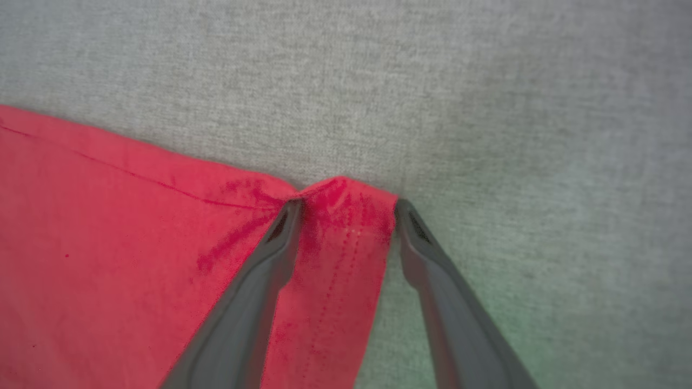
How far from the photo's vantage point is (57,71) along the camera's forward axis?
11.9 cm

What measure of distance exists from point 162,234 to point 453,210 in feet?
0.38

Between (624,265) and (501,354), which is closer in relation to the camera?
(501,354)

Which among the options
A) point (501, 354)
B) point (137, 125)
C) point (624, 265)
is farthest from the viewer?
point (137, 125)

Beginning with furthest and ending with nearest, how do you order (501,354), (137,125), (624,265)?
1. (137,125)
2. (624,265)
3. (501,354)

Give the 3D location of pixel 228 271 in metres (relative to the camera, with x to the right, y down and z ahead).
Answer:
(-0.046, 0.033, 0.105)

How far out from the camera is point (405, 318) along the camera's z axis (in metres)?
0.10

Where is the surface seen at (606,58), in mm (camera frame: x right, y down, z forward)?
(85, -43, 81)

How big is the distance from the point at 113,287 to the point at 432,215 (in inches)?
5.57

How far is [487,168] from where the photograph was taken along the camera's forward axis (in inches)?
3.47

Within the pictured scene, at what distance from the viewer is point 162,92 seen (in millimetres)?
108

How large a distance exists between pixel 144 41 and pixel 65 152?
65 mm

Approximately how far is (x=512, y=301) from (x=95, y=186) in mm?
178

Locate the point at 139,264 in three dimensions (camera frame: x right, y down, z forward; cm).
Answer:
(-8.9, 3.2, 11.2)

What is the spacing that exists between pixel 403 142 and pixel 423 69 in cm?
2.6

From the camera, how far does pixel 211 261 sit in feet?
0.35

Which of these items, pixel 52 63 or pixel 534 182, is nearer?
pixel 534 182

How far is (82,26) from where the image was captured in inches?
4.56

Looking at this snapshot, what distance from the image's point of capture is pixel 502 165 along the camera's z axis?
8.7 centimetres

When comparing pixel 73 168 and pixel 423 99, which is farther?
pixel 73 168

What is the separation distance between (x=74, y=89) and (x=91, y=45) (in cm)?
2.2

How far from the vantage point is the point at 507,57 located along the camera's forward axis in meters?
0.09

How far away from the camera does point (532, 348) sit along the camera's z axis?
0.294 feet
